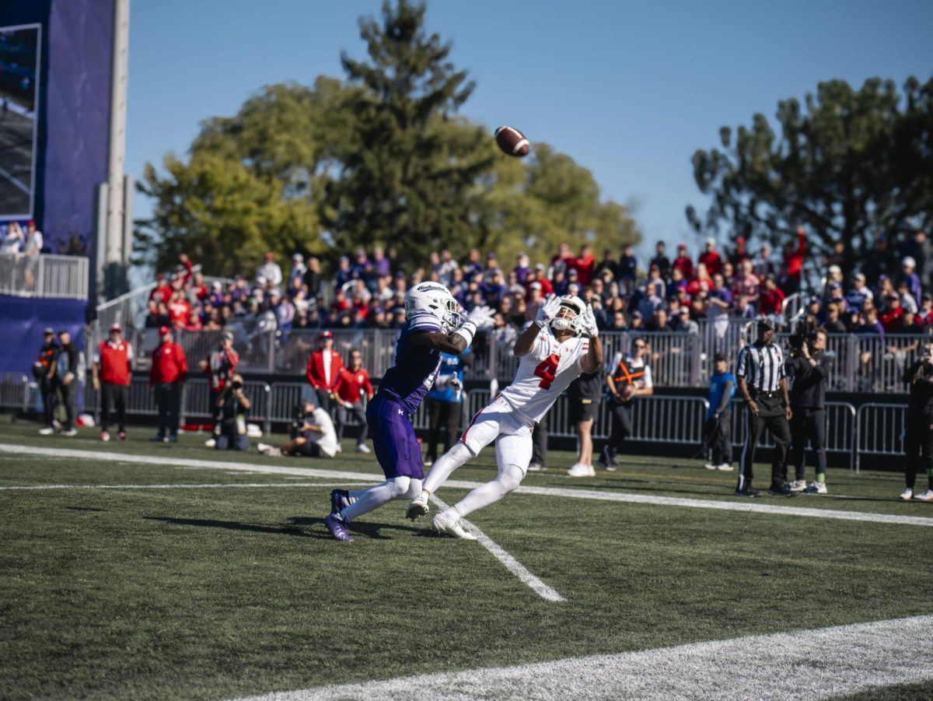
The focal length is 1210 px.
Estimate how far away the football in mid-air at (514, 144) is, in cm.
1137.5
